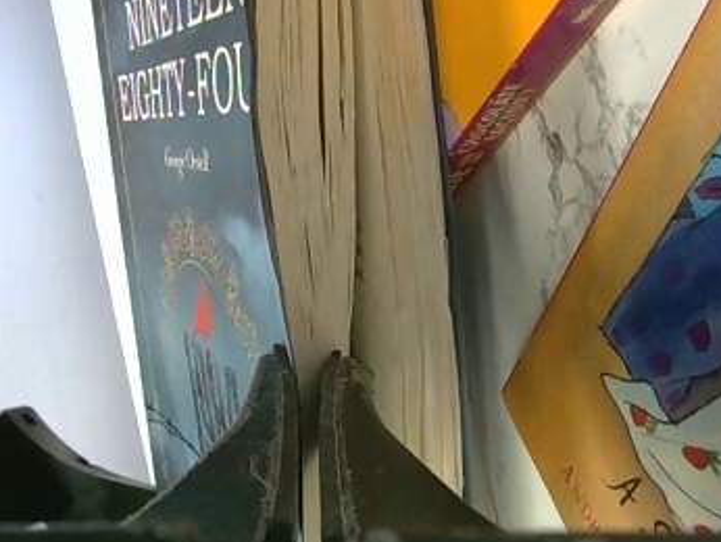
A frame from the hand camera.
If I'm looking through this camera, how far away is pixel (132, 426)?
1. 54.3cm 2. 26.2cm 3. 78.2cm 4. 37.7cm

3

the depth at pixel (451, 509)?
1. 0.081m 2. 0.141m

1

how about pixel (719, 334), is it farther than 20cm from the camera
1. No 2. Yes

1

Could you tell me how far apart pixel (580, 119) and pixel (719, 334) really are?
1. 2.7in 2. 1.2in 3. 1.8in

3

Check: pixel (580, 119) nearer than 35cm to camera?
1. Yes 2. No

1

